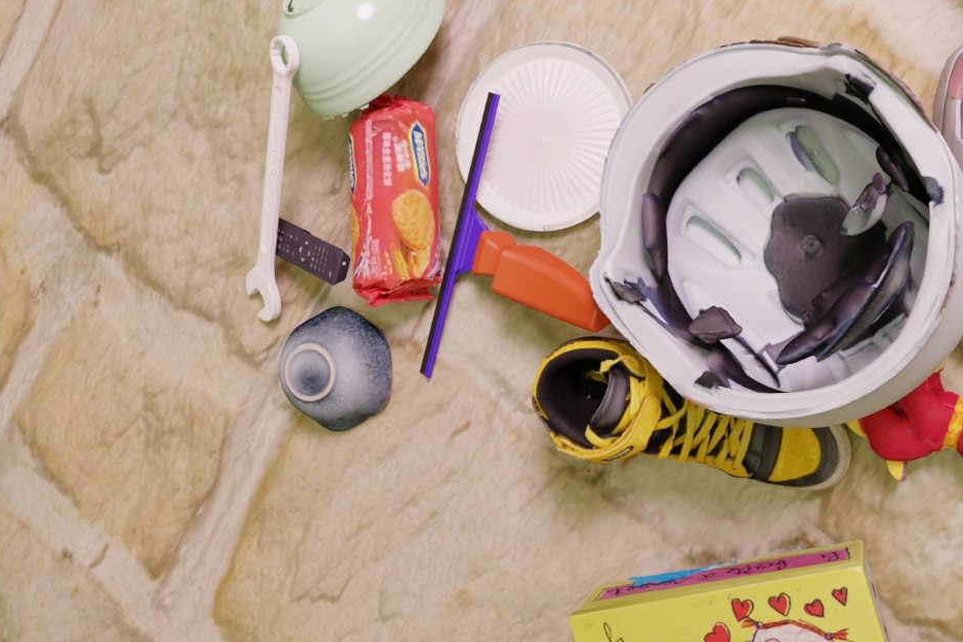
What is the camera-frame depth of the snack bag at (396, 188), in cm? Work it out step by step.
Edges: (392, 96), (398, 302)
Actual size across the view ≈ 17.3 cm
Size in the image = √((398 − 392)² + (302 − 96)²) = 206 px
Focal length ≈ 950 px
Distance from the camera = focal length × actual size ÷ size in the image = 950 × 17.3 ÷ 206 = 79.8 cm
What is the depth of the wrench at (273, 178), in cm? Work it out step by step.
Edges: (282, 34), (262, 320)
Actual size across the view ≈ 24.2 cm
Size in the image = √((282 − 262)² + (320 − 34)²) = 287 px
Distance from the camera = focal length × actual size ÷ size in the image = 950 × 24.2 ÷ 287 = 80.1 cm
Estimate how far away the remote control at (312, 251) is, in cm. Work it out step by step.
Edges: (277, 235), (347, 272)
Actual size across the view ≈ 6.9 cm
Size in the image = √((347 − 277)² + (272 − 235)²) = 79 px
Distance from the camera = focal length × actual size ÷ size in the image = 950 × 6.9 ÷ 79 = 83.0 cm
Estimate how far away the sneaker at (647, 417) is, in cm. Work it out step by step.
Edges: (536, 375), (842, 477)
Actual size across the view ≈ 23.6 cm
Size in the image = √((842 − 536)² + (477 − 375)²) = 323 px
Distance from the camera = focal length × actual size ÷ size in the image = 950 × 23.6 ÷ 323 = 69.4 cm
